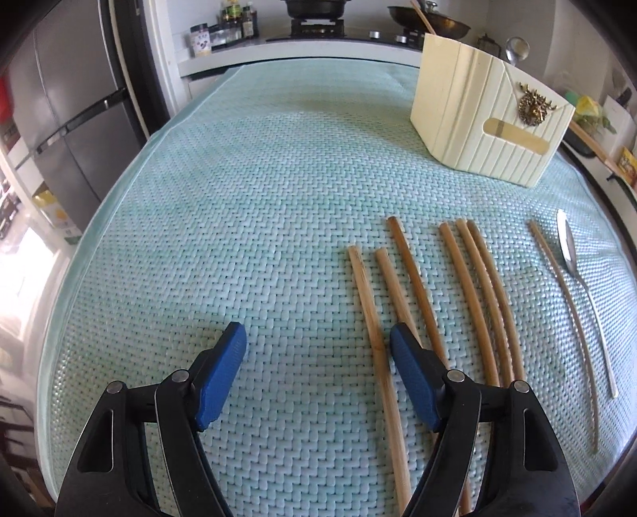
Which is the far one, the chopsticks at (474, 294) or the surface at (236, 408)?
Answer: The chopsticks at (474, 294).
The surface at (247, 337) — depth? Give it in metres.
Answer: I'd say 0.118 m.
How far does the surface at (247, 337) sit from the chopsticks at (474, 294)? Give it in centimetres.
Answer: That's roughly 13.1 cm.
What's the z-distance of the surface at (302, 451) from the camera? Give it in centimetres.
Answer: About 8.6 cm.
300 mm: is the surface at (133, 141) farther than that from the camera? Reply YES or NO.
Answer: YES
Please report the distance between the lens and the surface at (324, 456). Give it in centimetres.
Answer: 8.5 cm, roughly.
